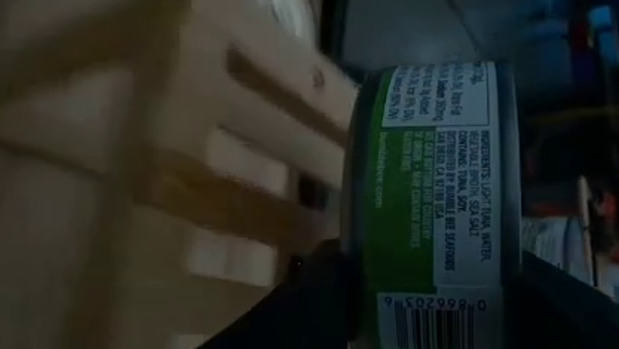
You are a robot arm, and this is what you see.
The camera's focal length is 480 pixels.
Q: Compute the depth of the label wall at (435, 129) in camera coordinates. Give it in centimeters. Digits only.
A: 9.1
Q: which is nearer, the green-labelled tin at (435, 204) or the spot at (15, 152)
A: green-labelled tin at (435, 204)
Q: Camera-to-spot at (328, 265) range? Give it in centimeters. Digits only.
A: 9.0
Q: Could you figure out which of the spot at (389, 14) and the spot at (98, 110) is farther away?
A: spot at (389, 14)
